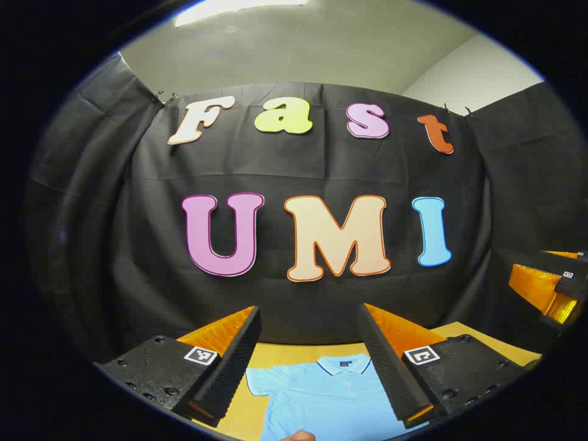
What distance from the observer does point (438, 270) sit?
537 millimetres

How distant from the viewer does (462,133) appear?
623 mm

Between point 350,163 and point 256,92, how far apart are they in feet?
2.23

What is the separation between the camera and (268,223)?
0.60 m

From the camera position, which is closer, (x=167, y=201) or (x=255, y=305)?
(x=255, y=305)

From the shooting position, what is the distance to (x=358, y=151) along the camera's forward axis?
67.6 centimetres

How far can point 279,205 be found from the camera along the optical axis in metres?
0.62

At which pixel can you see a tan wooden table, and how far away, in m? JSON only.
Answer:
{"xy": [281, 354], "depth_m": 0.510}

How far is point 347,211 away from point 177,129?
932 millimetres

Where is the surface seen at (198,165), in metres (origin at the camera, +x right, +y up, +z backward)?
(-0.383, 0.248, -0.688)

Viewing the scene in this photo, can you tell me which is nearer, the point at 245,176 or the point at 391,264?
the point at 391,264

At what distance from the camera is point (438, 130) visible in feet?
2.18

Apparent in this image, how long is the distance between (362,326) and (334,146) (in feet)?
2.35

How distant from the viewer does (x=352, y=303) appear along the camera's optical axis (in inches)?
21.93

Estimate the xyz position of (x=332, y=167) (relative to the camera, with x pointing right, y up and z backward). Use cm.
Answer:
(13.6, 21.6, -66.8)

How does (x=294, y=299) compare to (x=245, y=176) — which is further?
(x=245, y=176)

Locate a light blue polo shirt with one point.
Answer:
(324, 398)

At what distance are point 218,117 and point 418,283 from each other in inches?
45.12

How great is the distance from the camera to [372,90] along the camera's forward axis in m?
0.78
